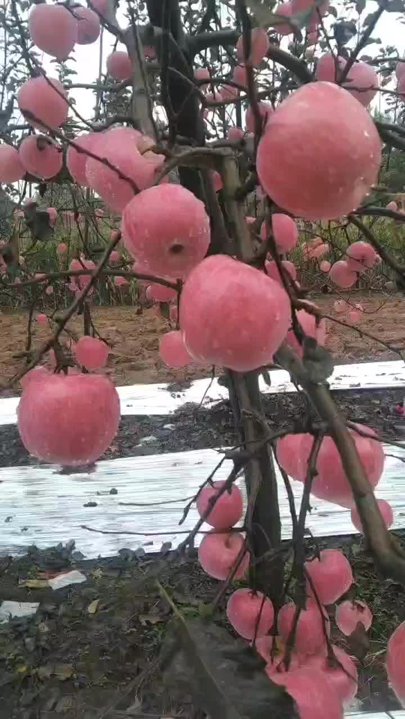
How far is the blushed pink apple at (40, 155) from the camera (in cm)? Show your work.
Opposite edges: (41, 135), (41, 180)
Real span: about 5.9 cm
Span in the image = 180 - 135 = 45 px
Focal length: about 580 px
Depth = focal length * real span / span in the image = 580 * 5.9 / 45 = 76.0 cm
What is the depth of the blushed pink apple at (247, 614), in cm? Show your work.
Opposite edges: (249, 588), (249, 640)
Real span: about 5.6 cm
Span in the image = 640 - 588 = 52 px
Depth = focal length * real span / span in the image = 580 * 5.6 / 52 = 62.5 cm
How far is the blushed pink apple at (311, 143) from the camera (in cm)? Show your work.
Opposite edges: (318, 81), (318, 220)
Real span: about 7.4 cm
Span in the image = 220 - 81 = 139 px
Depth = focal length * real span / span in the image = 580 * 7.4 / 139 = 30.9 cm
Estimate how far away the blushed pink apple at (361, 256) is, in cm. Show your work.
Opposite edges: (346, 256), (377, 256)
Real span: about 6.5 cm
Span in the image = 377 - 346 = 31 px
Depth = focal length * real span / span in the image = 580 * 6.5 / 31 = 121.6 cm
